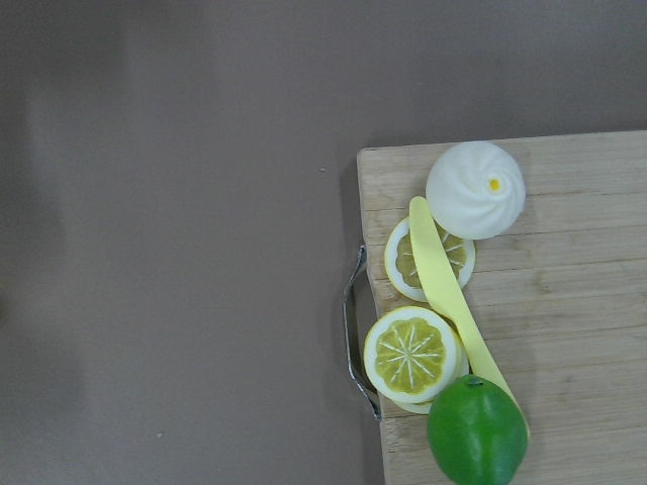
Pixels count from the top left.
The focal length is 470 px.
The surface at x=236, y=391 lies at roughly 314 mm from the camera.
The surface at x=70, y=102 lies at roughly 310 mm from the camera.
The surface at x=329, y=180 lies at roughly 318 mm from the camera.
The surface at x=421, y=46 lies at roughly 322 mm from the camera.
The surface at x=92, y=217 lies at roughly 310 mm from the camera.
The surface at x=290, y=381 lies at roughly 316 mm from the camera.
